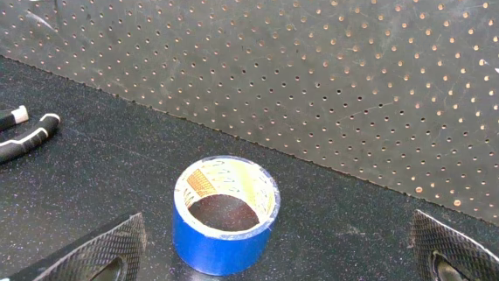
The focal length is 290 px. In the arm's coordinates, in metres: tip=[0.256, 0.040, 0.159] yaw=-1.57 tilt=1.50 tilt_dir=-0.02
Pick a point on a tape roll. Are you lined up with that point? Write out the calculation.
Tape roll: pixel (225, 217)
Going straight down, the gripper lands: below the picture
Offset right in the picture ~ -0.015 m
Offset up in the picture ~ 0.121 m
Picture right, in the arm's axes = (cos(yaw), sin(yaw)) = (cos(-1.57), sin(-1.57)) = (0.001, -1.000)
Picture up, in the arm's axes = (-sin(yaw), cos(yaw)) = (1.000, 0.001)
Move = offset right * picture right + offset up * picture up = -0.015 * (0.001, -1.000) + 0.121 * (1.000, 0.001) = (0.121, 0.015) m
Target = tip + move = (0.256, 0.040) + (0.121, 0.015) = (0.377, 0.055) m
Length of the move = sqrt(0.121**2 + 0.015**2) = 0.122 m
Lined up (within 0.02 m)? 0.122 >= 0.02, so no
